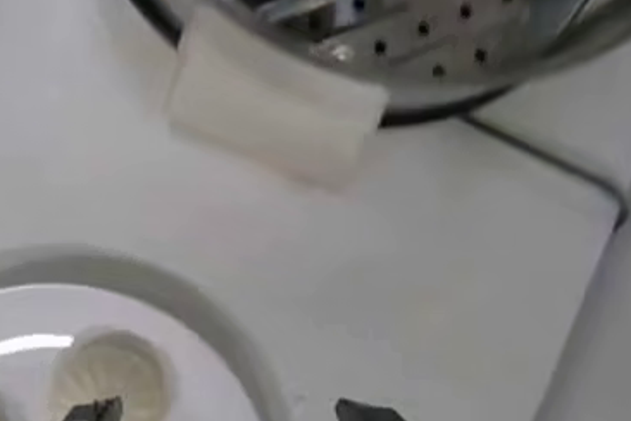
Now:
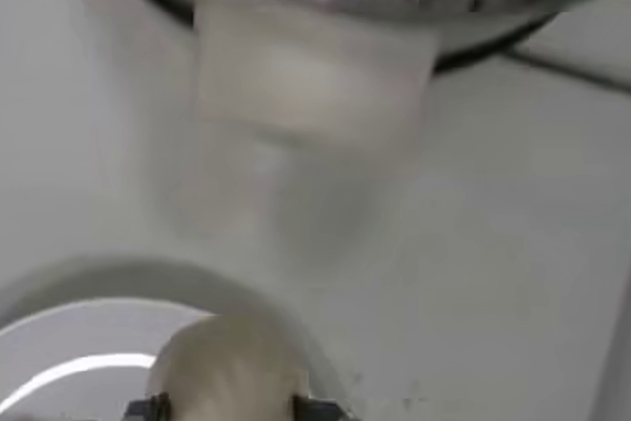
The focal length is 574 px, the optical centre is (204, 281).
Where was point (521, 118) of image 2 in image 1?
[478, 181]
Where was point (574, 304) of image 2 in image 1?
[504, 360]
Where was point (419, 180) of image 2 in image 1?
[376, 223]
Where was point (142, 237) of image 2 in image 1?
[111, 234]
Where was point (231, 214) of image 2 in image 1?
[198, 227]
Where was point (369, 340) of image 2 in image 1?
[308, 364]
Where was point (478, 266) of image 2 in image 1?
[419, 311]
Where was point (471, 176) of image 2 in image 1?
[424, 227]
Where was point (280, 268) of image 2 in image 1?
[235, 283]
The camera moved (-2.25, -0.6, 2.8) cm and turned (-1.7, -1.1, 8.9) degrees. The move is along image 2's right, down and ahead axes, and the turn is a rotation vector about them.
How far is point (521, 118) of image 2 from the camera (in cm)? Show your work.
Match in image 1: (478, 181)
Lens distortion: small
Without the rotation = (478, 181) rotated by (1.7, 1.1, -8.9) degrees = (473, 120)
Disparity in x = 473 - 521 = -48 px
Pixels from centre = 473 - 204 = 269 px
Depth = (focal length · move right - pixels from centre · move ahead) / disparity = (574 · (-2.25) - 269 · 2.8) / (-48) = (-1291.5 - 753.2) / (-48) = -2044.7 / (-48) = 42.6 cm
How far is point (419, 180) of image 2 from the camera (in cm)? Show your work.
Match in image 1: (376, 223)
Lens distortion: small
Without the rotation = (376, 223) rotated by (1.7, 1.1, -8.9) degrees = (376, 178)
Disparity in x = 376 - 419 = -43 px
Pixels from centre = 376 - 204 = 172 px
Depth = (focal length · move right - pixels from centre · move ahead) / disparity = (574 · (-2.25) - 172 · 2.8) / (-43) = (-1291.5 - 481.6) / (-43) = -1773.1 / (-43) = 41.2 cm
